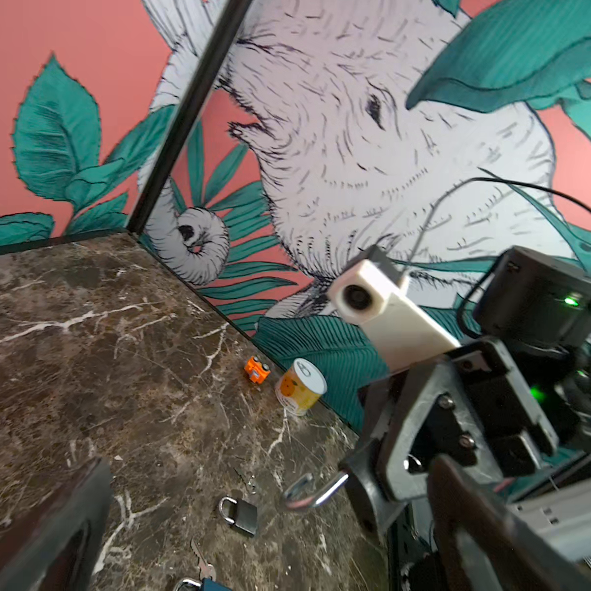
**For alignment with the black padlock seen at (247, 513), is a left correction of the hand required? (Y/N)**
Y

**Before approaching the key seen at (208, 571), how far must I move horizontally and vertically to be lined up?**
Aligning the claw with the key seen at (208, 571) in the gripper frame takes 0.057 metres left and 0.313 metres down.

**What forward distance along the approach axis separates the fingertips from the key seen at (208, 571)?**
Along the gripper's pointing direction, the key seen at (208, 571) lies ahead of the fingertips by 0.121 metres.

